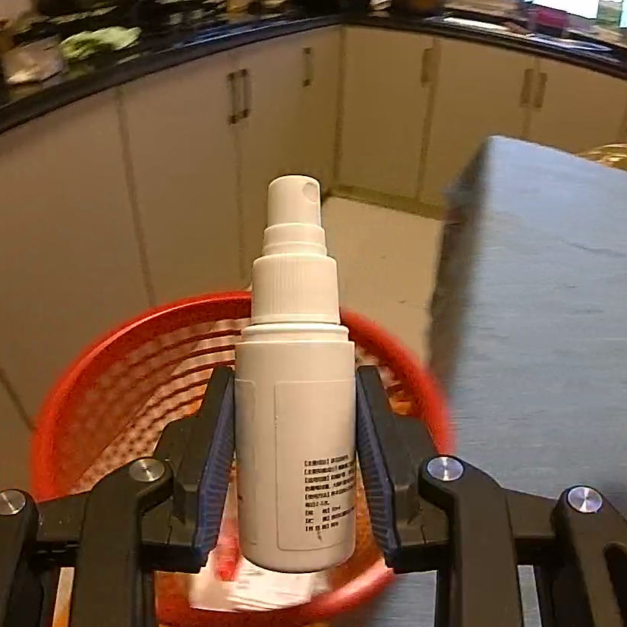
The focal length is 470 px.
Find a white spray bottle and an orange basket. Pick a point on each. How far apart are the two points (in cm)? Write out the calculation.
White spray bottle: at (297, 464), depth ≈ 9.3 cm
Orange basket: at (145, 376), depth ≈ 28.0 cm
Offset across the image ≈ 10.1 cm
Depth offset = 28.0 − 9.3 = 18.7 cm
Straight-line distance = √(offset across the image² + depth offset²) = √(10.1² + 18.7²) = 21.3 cm
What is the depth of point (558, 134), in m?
1.44
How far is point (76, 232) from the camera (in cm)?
72.3
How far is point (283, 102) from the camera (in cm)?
131.5
